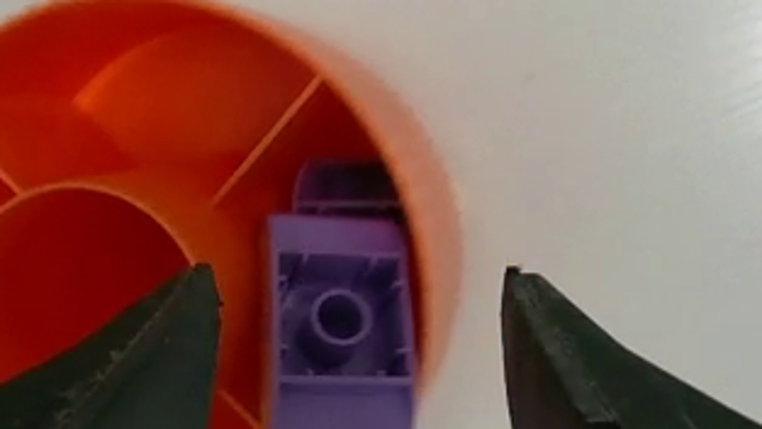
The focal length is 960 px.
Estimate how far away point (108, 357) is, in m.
0.11
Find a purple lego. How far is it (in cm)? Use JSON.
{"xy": [344, 347], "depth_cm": 20.9}
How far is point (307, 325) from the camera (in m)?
0.21
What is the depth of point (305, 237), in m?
0.22
